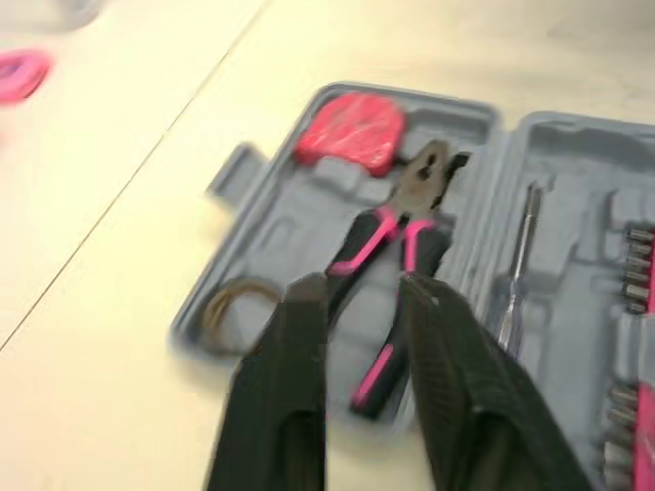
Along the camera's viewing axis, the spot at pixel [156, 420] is 19 centimeters out.
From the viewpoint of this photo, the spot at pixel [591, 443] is 15 centimeters away.
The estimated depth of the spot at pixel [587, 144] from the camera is 22 centimeters.
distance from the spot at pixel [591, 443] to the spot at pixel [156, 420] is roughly 19 centimeters
